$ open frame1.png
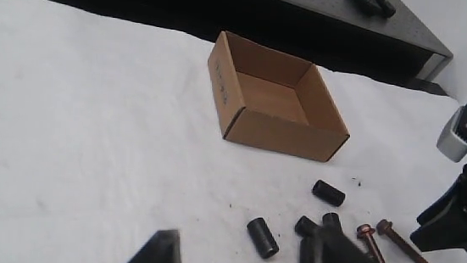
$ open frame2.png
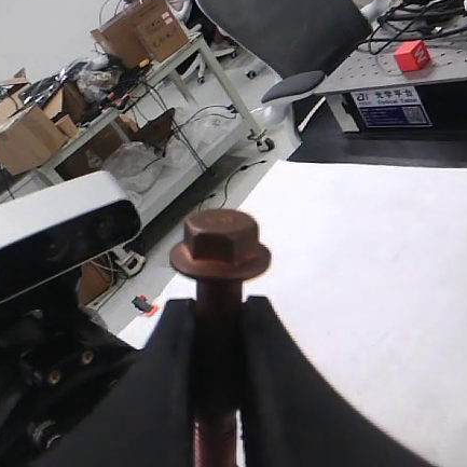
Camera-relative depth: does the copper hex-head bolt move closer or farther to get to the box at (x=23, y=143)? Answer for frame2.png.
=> farther
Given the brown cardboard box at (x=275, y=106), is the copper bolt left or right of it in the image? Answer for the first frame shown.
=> right
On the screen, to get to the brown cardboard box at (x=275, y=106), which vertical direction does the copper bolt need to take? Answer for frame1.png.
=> up
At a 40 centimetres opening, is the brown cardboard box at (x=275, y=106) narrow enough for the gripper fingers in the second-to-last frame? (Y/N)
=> Y
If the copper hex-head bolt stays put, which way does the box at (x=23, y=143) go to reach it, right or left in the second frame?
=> right
